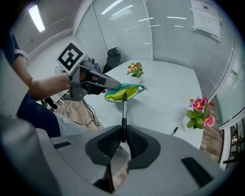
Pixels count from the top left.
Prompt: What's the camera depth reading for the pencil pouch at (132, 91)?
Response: 20.5 centimetres

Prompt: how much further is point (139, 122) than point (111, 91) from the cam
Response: 5.8 centimetres

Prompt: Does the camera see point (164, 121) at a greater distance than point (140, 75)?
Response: No

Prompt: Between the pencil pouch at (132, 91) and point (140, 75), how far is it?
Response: 21.2 centimetres

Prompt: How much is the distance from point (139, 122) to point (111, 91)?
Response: 17.9 centimetres

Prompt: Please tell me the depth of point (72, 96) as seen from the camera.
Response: 14.3 centimetres

